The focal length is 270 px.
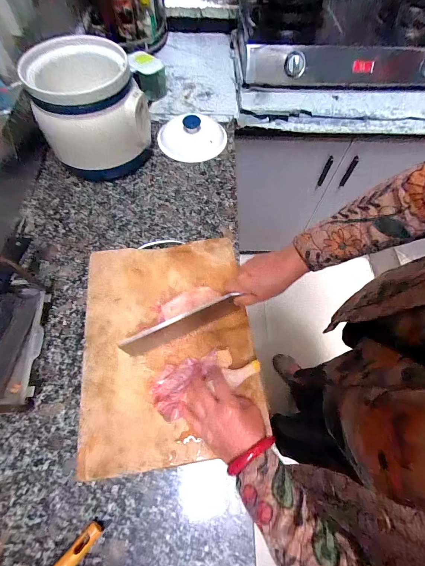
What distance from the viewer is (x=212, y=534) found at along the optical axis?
37.9 cm

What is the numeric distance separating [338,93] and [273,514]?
41.25 inches

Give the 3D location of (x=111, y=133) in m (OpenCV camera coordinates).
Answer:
(-0.215, -0.318, 0.568)

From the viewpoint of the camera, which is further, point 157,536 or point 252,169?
point 252,169

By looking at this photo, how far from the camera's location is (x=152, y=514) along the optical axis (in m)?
0.386

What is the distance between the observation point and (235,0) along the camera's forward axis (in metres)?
0.952

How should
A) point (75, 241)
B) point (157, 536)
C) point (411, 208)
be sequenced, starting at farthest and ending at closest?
point (75, 241)
point (157, 536)
point (411, 208)

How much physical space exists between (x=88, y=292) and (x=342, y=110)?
892 millimetres

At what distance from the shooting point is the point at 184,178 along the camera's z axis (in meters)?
0.673

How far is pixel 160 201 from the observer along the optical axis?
0.638 m

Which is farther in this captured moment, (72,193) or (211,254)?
(72,193)

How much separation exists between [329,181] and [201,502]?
3.387 ft

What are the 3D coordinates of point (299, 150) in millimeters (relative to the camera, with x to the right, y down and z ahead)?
(286, -437, 884)

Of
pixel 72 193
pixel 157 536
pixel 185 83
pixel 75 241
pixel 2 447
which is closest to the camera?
pixel 157 536

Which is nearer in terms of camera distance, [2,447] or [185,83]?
[2,447]

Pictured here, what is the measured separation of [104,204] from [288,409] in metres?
1.031

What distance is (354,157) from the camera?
34.97 inches

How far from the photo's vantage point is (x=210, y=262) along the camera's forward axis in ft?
1.790

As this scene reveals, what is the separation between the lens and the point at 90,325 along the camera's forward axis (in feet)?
1.592

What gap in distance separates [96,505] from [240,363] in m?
0.293

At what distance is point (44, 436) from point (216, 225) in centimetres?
50.1

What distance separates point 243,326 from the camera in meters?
0.494

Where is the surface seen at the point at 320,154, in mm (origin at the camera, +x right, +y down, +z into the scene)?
(360, -430, 892)
